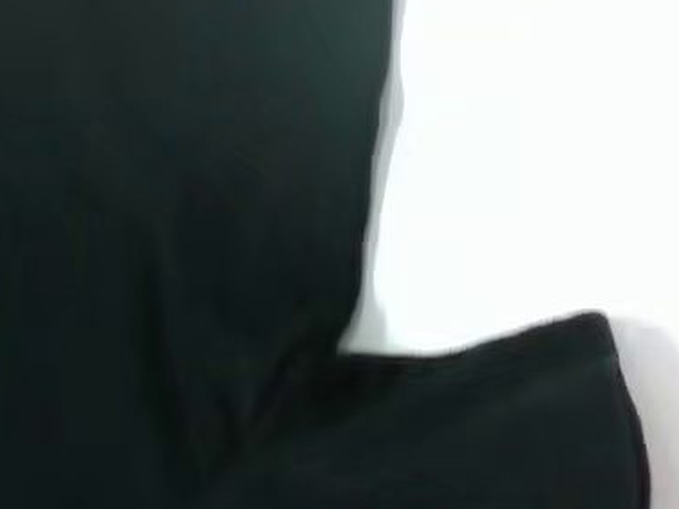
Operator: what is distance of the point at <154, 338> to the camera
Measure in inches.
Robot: approx. 12.4in
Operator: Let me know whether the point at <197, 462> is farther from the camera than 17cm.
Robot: yes
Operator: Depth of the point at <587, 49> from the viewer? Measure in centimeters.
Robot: approx. 32.1cm
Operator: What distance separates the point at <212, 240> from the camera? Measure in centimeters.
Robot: approx. 32.7cm
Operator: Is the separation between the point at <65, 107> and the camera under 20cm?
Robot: no
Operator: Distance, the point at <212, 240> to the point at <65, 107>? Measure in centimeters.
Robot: approx. 9.0cm
